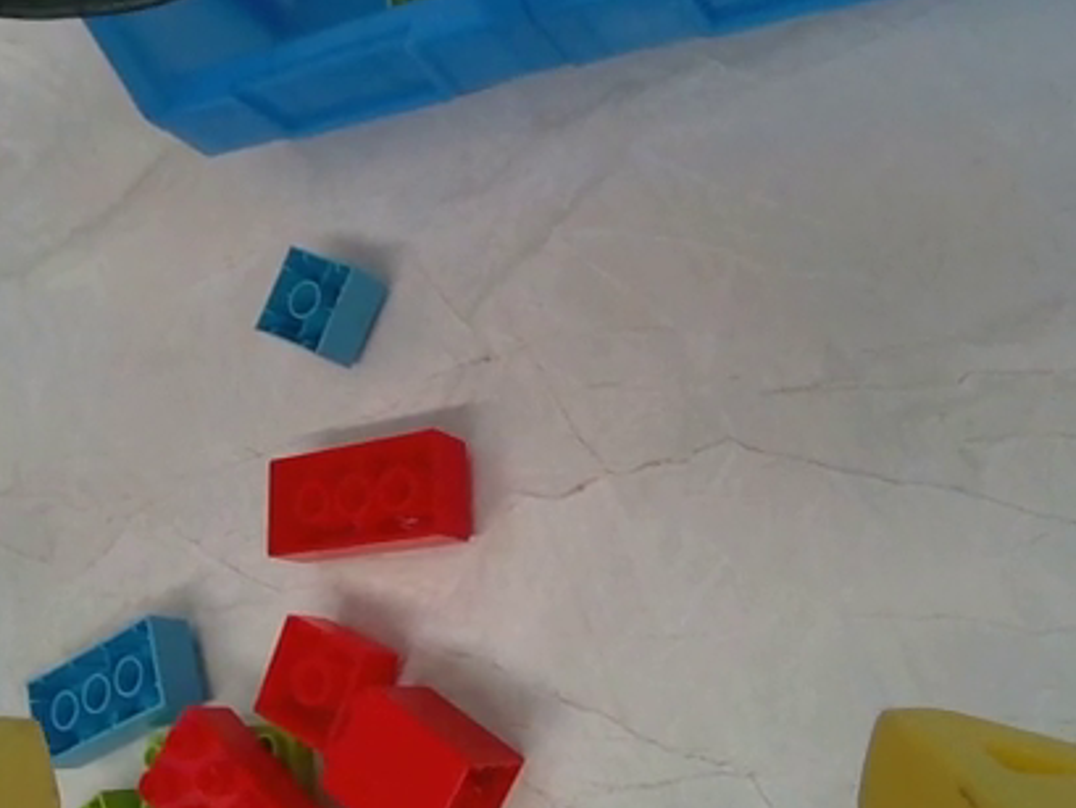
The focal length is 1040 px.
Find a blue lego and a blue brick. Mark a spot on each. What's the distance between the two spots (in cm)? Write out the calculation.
Blue lego: pixel (119, 690), depth ~ 34.4 cm
Blue brick: pixel (324, 301), depth ~ 34.7 cm
Difference across the image ~ 14.7 cm
Depth difference = 34.7 - 34.4 = 0.3 cm
Straight-line distance = sqrt(difference across the image**2 + depth difference**2) = sqrt(14.7**2 + 0.3**2) = 14.7 cm
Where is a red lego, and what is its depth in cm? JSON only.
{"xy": [416, 769], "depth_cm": 27.0}
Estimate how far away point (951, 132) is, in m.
0.272
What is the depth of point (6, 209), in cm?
49.9
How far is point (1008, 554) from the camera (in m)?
0.240
